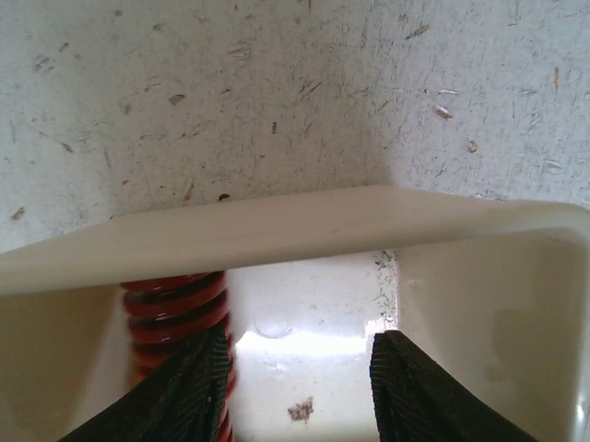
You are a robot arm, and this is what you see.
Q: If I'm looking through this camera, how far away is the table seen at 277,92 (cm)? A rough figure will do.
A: 11 centimeters
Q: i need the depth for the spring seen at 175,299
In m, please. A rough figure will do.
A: 0.10 meters
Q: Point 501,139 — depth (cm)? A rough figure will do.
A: 12 centimeters
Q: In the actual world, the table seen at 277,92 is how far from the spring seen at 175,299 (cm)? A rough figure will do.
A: 7 centimeters
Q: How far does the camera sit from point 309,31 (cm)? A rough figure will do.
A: 11 centimeters
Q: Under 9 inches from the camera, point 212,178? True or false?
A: true
